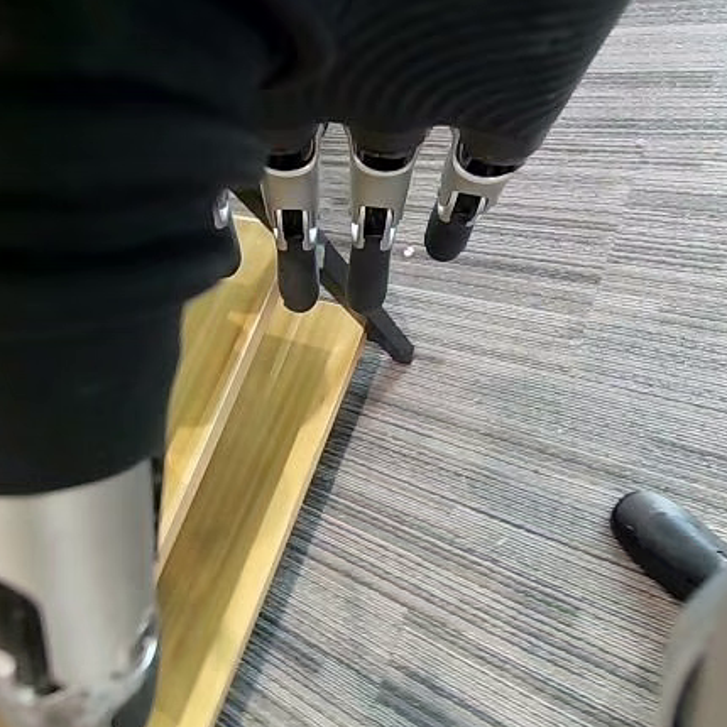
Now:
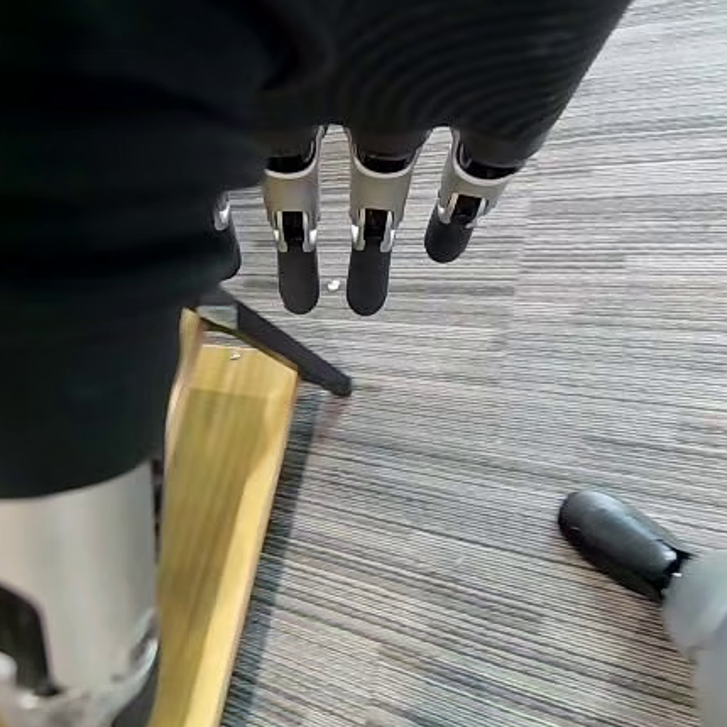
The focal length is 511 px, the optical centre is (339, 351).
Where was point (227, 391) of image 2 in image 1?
[292, 340]
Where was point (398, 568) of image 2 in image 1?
[435, 540]
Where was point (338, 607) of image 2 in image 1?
[370, 567]
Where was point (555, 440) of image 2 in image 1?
[620, 437]
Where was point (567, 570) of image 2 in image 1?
[612, 569]
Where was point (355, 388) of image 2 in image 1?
[417, 356]
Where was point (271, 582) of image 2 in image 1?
[306, 532]
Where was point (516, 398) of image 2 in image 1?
[585, 389]
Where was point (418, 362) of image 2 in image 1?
[486, 339]
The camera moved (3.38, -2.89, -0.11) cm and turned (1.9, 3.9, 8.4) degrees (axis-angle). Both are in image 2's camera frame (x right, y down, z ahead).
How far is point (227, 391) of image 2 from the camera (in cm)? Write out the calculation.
Match in image 1: (292, 340)
Lens distortion: small
With the camera's turn undone = (292, 340) rotated by (-1.9, -3.9, -8.4) degrees = (257, 366)
Disparity in x = 257 - 227 = 30 px
Pixels from centre = 257 - 339 = -82 px
Depth = (focal length * move right - pixels from centre * move ahead) / disparity = (511 * 3.38 - (-82) * (-0.11)) / 30 = (1727.18 - 9.02) / 30 = 1718.16 / 30 = 57.3 cm
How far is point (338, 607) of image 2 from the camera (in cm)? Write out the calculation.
Match in image 1: (370, 567)
Lens distortion: small
With the camera's turn undone = (370, 567) rotated by (-1.9, -3.9, -8.4) degrees = (368, 582)
Disparity in x = 368 - 338 = 30 px
Pixels from centre = 368 - 339 = 29 px
Depth = (focal length * move right - pixels from centre * move ahead) / disparity = (511 * 3.38 - 29 * (-0.11)) / 30 = (1727.18 - (-3.19)) / 30 = 1730.37 / 30 = 57.7 cm
